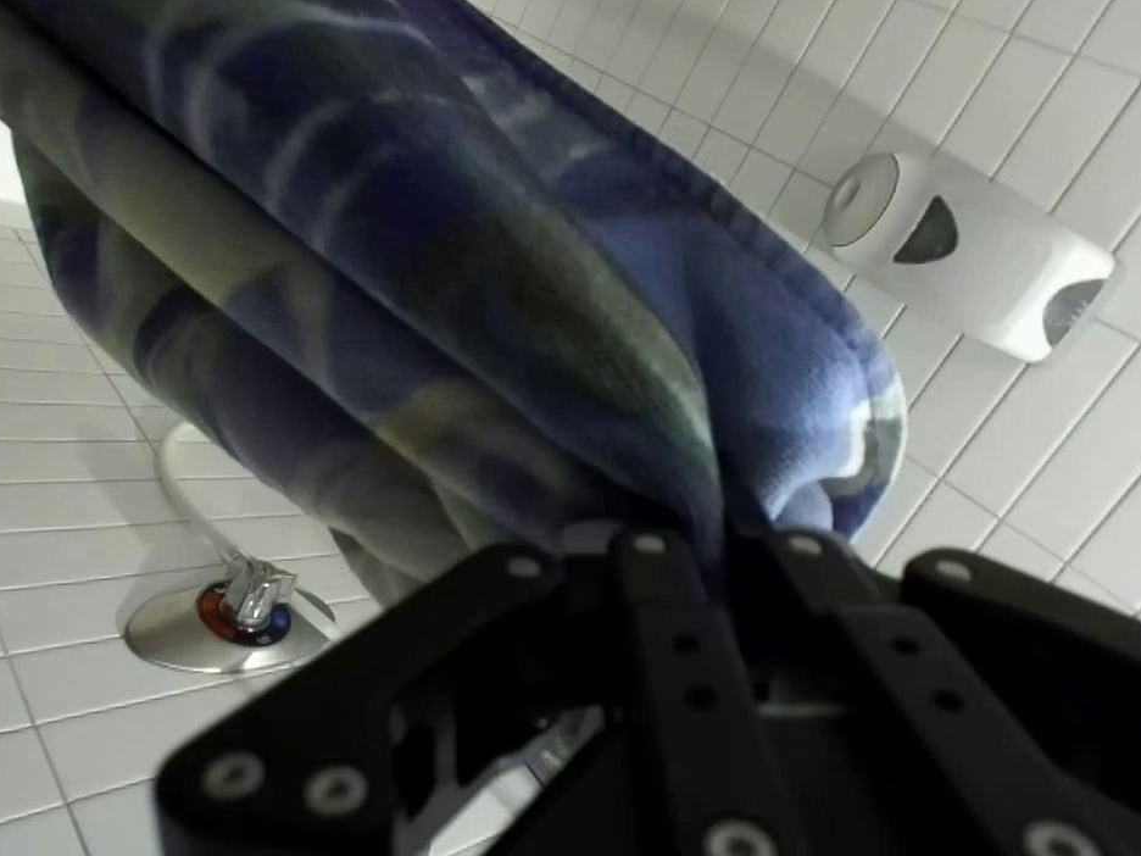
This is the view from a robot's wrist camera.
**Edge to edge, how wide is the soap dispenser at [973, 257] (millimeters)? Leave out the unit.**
142

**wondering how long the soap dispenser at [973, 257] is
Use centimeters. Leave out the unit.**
28.1

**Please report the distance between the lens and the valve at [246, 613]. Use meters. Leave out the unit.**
0.837

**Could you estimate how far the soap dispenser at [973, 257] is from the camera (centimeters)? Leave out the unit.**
90.8

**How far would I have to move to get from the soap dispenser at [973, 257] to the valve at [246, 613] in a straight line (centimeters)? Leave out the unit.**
79.9

